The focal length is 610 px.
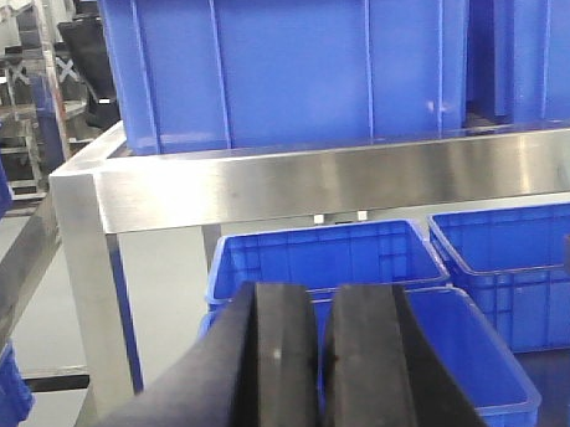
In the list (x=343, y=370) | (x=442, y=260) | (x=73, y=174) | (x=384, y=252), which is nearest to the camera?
(x=343, y=370)

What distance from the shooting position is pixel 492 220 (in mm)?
1328

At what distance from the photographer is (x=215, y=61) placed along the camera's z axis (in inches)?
21.54

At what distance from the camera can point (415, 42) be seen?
54.2cm

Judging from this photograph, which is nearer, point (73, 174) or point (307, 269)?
point (73, 174)

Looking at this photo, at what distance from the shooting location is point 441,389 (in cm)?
8.6

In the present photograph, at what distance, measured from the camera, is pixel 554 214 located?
133.2 cm

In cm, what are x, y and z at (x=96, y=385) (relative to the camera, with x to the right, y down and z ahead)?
(-17.3, 15.8, 57.9)

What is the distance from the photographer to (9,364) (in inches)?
45.58

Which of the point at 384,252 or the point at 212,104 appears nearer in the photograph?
the point at 212,104

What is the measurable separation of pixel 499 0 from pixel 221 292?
707 mm

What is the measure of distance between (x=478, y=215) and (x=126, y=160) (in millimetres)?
958

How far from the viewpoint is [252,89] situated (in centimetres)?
55.7

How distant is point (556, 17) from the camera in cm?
56.0

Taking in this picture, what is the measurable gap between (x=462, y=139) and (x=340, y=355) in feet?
1.520

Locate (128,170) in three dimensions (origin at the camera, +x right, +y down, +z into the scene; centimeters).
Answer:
(-13.2, -3.6, 52.2)

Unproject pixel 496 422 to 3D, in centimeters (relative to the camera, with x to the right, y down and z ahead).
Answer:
(24.1, 23.9, 70.8)

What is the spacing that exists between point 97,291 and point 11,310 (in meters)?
0.446

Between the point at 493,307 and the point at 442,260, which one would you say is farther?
the point at 442,260

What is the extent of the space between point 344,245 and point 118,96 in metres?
0.803

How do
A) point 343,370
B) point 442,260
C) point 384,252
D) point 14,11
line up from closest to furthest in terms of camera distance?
point 343,370
point 14,11
point 442,260
point 384,252

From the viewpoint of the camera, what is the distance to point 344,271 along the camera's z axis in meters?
1.318

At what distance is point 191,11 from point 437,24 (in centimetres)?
21.6
